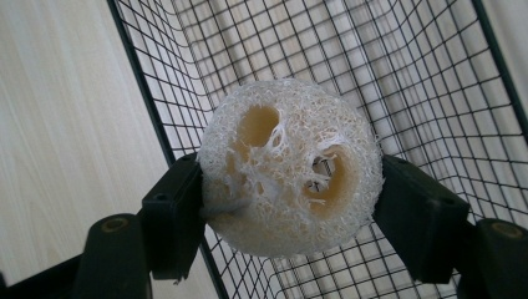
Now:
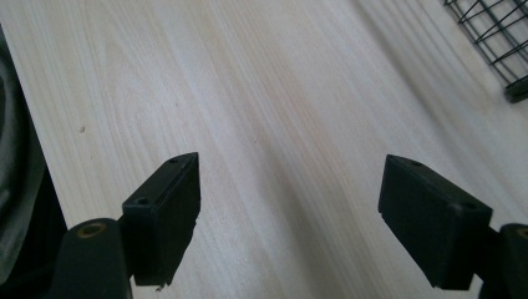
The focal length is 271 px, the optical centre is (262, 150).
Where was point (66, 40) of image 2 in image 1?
[17, 236]
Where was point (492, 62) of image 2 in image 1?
out of view
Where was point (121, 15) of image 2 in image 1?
[59, 227]
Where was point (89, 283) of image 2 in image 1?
on the gripper
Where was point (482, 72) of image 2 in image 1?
out of view
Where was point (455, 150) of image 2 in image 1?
out of view
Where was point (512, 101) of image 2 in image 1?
out of view
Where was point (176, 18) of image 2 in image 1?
hidden
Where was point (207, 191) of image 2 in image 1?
out of view
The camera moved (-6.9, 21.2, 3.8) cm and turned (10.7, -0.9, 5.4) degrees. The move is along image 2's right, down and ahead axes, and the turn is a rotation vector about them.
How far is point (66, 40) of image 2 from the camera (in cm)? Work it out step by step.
Match in image 1: (17, 236)
Lens distortion: small
Corrected for the turn = (17, 236) rotated by (-10.7, 0.9, -5.4) degrees = (15, 319)
Disparity in y = 319 − 40 = 279 px
Pixels from centre = 319 − 150 = 169 px
Depth = (focal length × move down − pixels from centre × move ahead) ÷ disparity = (271 × 21.2 − 169 × 3.8) ÷ 279 = (5745.2 − 642.2) ÷ 279 = 5103 ÷ 279 = 18.3 cm
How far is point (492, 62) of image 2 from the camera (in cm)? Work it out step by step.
Match in image 1: out of view, so can't triangulate
Depth ≈ 13.5 cm
